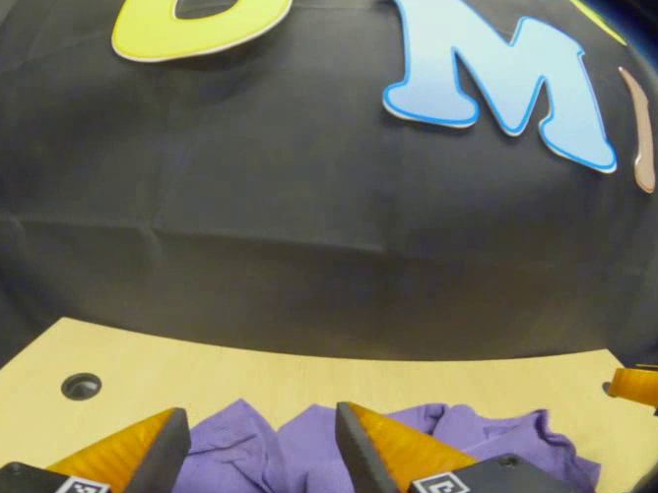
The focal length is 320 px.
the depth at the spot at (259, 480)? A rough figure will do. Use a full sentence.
The camera sees the spot at (259, 480) at a depth of 20 cm.
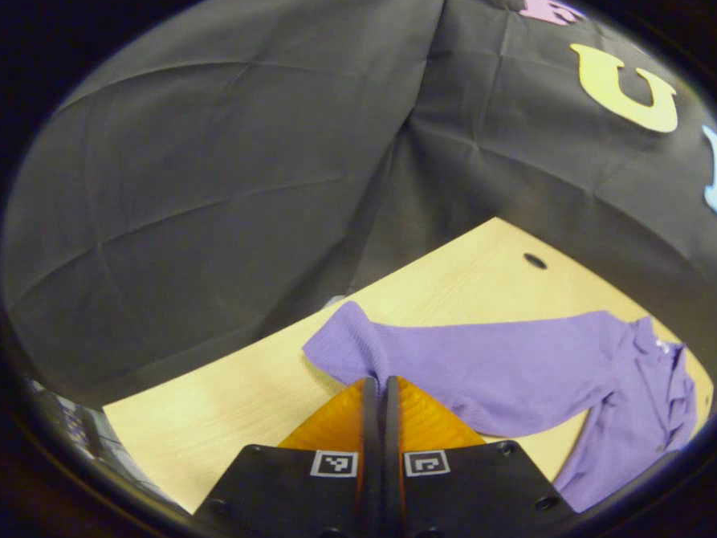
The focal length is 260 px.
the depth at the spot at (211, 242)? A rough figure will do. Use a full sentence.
The camera sees the spot at (211, 242) at a depth of 59 cm.
